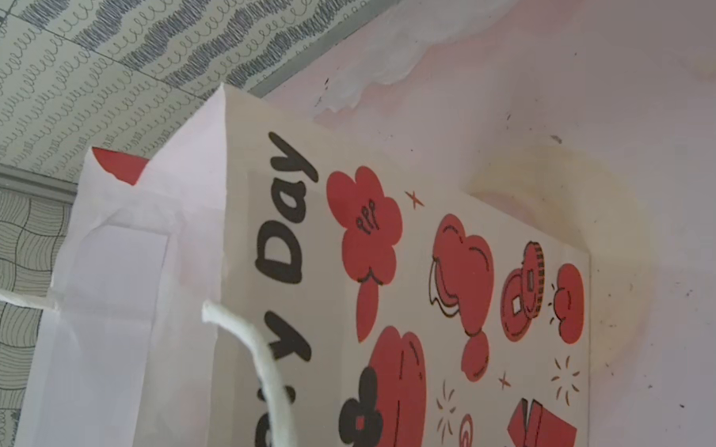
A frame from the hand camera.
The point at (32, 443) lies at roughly 21.2cm from the camera.
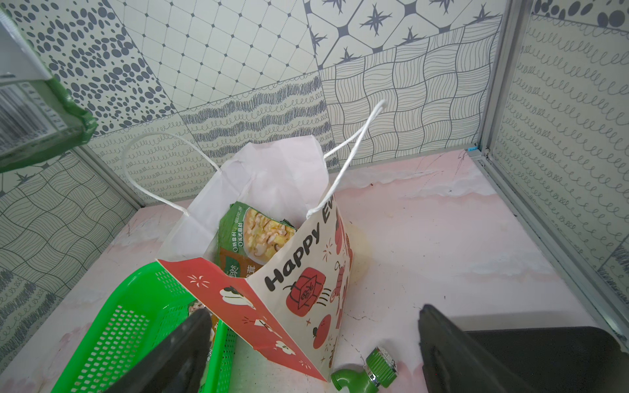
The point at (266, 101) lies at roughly 58.3cm from the camera.
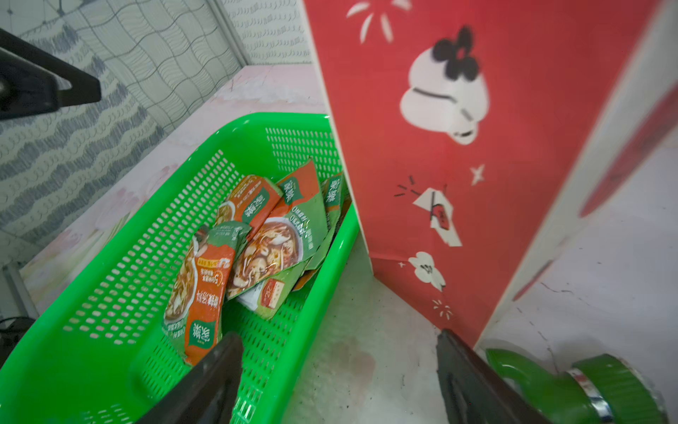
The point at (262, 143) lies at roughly 36.3cm from the camera.
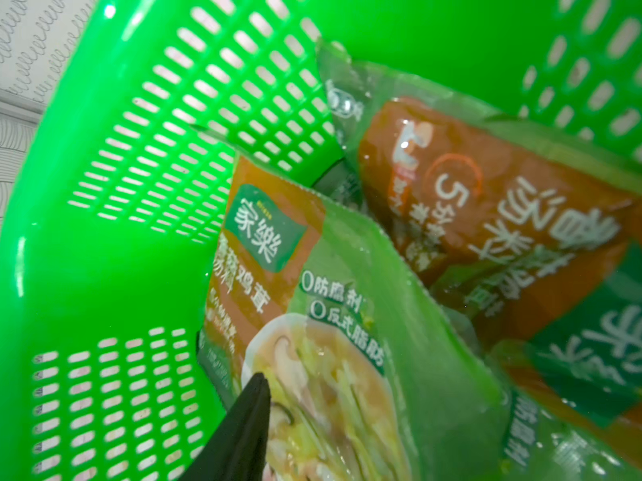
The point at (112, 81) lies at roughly 9.4cm from the camera.
